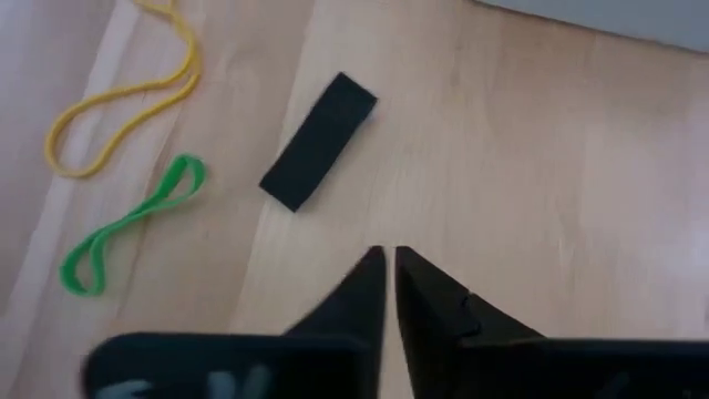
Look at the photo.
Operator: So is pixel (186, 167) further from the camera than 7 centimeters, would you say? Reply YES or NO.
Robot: YES
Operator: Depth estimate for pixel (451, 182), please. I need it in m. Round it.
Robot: roughly 0.16 meters
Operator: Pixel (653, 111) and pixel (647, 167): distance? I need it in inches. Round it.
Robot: roughly 1 inch
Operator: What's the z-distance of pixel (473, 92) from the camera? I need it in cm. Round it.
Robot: roughly 16 centimeters
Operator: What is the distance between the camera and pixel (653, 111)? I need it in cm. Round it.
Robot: roughly 16 centimeters
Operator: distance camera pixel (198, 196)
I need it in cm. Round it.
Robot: roughly 15 centimeters
